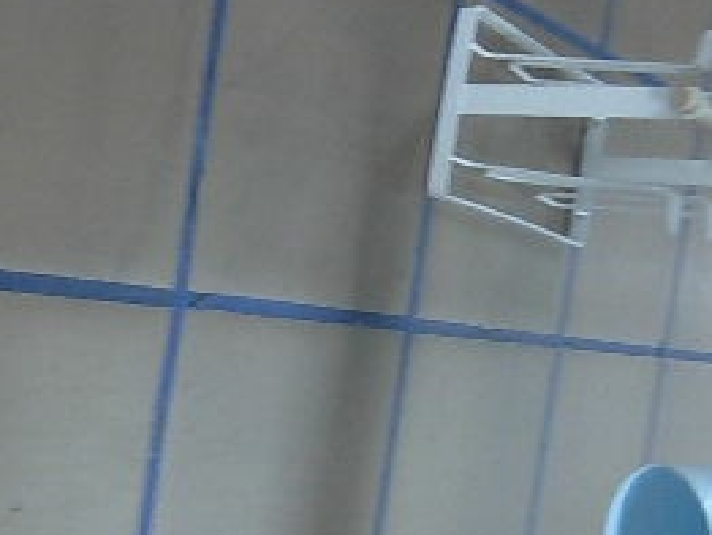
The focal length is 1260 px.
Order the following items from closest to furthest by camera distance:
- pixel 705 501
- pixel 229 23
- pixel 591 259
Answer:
pixel 705 501, pixel 229 23, pixel 591 259

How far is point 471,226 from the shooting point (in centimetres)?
94.0

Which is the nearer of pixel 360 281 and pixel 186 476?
pixel 186 476

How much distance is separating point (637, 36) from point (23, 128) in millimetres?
667

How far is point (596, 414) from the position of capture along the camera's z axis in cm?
112.3

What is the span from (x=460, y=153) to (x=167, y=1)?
0.961 ft

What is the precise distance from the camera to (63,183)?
0.627 meters

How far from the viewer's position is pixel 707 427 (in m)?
1.327

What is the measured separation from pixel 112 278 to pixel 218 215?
9.6 cm

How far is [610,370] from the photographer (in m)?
1.133

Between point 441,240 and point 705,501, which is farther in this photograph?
point 441,240

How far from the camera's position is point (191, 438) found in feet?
2.409

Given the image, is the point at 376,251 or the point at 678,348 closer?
the point at 376,251

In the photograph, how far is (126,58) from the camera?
65.7 cm

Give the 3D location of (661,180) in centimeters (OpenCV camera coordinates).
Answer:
(23.1, -6.5, 98.6)

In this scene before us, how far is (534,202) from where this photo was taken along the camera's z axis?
39.70 inches

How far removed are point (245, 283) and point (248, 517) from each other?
150 mm

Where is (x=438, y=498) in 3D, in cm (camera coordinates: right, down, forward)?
(6.2, 17.4, 94.7)

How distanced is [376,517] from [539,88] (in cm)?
31.5

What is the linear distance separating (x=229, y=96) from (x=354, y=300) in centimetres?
20.6

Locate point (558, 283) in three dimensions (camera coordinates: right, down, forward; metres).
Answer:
(0.164, 0.014, 1.046)

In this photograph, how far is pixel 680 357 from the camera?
126.6 cm

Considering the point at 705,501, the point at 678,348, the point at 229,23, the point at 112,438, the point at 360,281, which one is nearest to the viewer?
the point at 705,501
